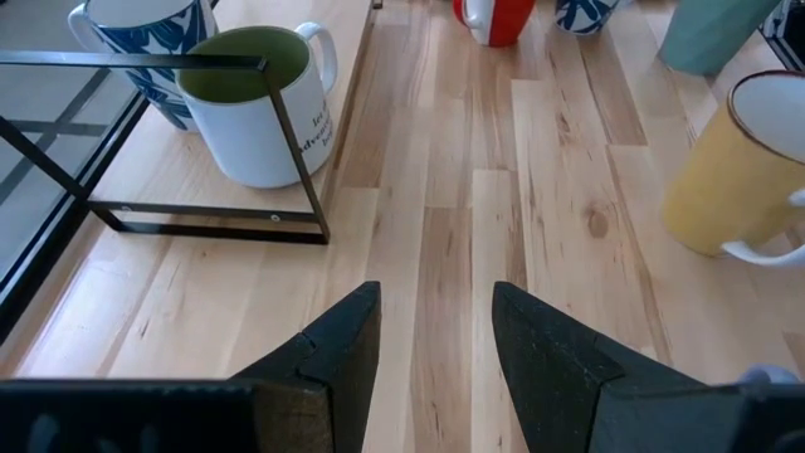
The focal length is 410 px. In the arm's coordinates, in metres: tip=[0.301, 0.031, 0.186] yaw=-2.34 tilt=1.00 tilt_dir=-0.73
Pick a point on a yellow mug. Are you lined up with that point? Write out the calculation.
Yellow mug: pixel (733, 203)
Going straight down, the gripper lands at: (439, 439)
Offset right in the picture: about 0.214 m
Offset up in the picture: about 0.135 m
Picture right, in the arm's axes = (cos(yaw), sin(yaw)) = (cos(-2.34), sin(-2.34)) = (-0.696, -0.718)
Picture up, in the arm's axes = (-sin(yaw), cos(yaw)) = (0.718, -0.696)
Move = offset right * picture right + offset up * picture up = 0.214 * (-0.696, -0.718) + 0.135 * (0.718, -0.696) = (-0.052, -0.248) m
Target = tip + move = (0.301, 0.031) + (-0.052, -0.248) = (0.249, -0.217) m
Length of the move = sqrt((-0.052)^2 + (-0.248)^2) = 0.253 m
Lined up (within 0.02 m)? 0.253 >= 0.02, so no
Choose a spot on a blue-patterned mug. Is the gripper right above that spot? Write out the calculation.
Blue-patterned mug: pixel (116, 25)
Going straight down, the gripper lands at: (439, 439)
Offset right in the picture: about -0.224 m
Offset up in the picture: about 0.247 m
Picture right, in the arm's axes = (cos(yaw), sin(yaw)) = (cos(-2.34), sin(-2.34)) = (-0.696, -0.718)
Picture up, in the arm's axes = (-sin(yaw), cos(yaw)) = (0.718, -0.696)
Move = offset right * picture right + offset up * picture up = -0.224 * (-0.696, -0.718) + 0.247 * (0.718, -0.696) = (0.333, -0.011) m
Target = tip + move = (0.301, 0.031) + (0.333, -0.011) = (0.634, 0.020) m
Length of the move = sqrt(0.333^2 + (-0.011)^2) = 0.333 m
Lined up (within 0.02 m)? 0.333 >= 0.02, so no
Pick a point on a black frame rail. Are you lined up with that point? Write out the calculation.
Black frame rail: pixel (23, 58)
Going straight down, the gripper lands at: (439, 439)
Offset right in the picture: about -0.216 m
Offset up in the picture: about 0.154 m
Picture right, in the arm's axes = (cos(yaw), sin(yaw)) = (cos(-2.34), sin(-2.34)) = (-0.696, -0.718)
Picture up, in the arm's axes = (-sin(yaw), cos(yaw)) = (0.718, -0.696)
Move = offset right * picture right + offset up * picture up = -0.216 * (-0.696, -0.718) + 0.154 * (0.718, -0.696) = (0.261, 0.048) m
Target = tip + move = (0.301, 0.031) + (0.261, 0.048) = (0.562, 0.079) m
Length of the move = sqrt(0.261^2 + 0.048^2) = 0.265 m
Lined up (within 0.02 m)? 0.265 >= 0.02, so no
